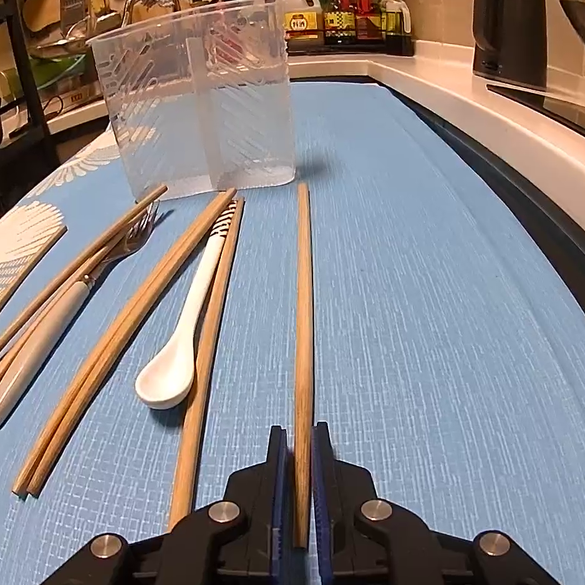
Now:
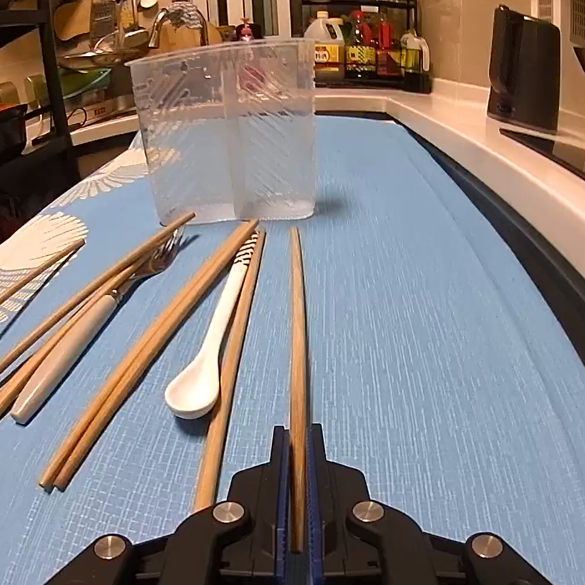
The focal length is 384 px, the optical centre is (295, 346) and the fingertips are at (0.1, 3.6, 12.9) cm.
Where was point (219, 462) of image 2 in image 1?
[197, 454]
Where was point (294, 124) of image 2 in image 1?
[269, 92]
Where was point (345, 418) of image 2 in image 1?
[335, 398]
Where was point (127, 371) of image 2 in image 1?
[98, 361]
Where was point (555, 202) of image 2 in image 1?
[550, 154]
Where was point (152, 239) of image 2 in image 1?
[124, 217]
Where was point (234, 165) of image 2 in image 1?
[208, 138]
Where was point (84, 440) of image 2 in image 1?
[56, 440]
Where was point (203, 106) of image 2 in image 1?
[174, 83]
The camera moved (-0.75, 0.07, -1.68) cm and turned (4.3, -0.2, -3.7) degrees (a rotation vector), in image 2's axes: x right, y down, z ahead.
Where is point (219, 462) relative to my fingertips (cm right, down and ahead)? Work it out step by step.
Same point in image 1: (197, 454)
Lens distortion: small
With the camera's turn undone = (197, 454) rotated by (-4.3, 0.2, 3.7) degrees = (188, 479)
Shift in x = 188 - 219 = -31 px
Pixels from centre = 188 - 295 = -107 px
Depth = (focal length * move right - pixels from centre * move ahead) / shift = (384 * (-0.75) - (-107) * (-1.68)) / (-31) = (-288 - 179.76) / (-31) = -467.76 / (-31) = 15.1 cm
Right of the camera ≈ -3.1 cm
Down from the camera ≈ 4.8 cm
From the fingertips = (right, down, depth) - fingertips = (-3.1, 4.8, 15.1) - (0.1, 3.6, 12.9) = (-3.2, 1.2, 2.2) cm
Is that point where the fingertips would close? no
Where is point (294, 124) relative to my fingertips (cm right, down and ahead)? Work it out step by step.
Same point in image 1: (269, 92)
Lens distortion: too large to triangulate
Depth by eye ≈ 26.4 cm
Right of the camera ≈ -0.1 cm
Down from the camera ≈ -17.3 cm
From the fingertips = (right, down, depth) - fingertips = (-0.1, -17.3, 26.4) - (0.1, 3.6, 12.9) = (-0.2, -20.9, 13.5) cm
Is that point where the fingertips would close? no
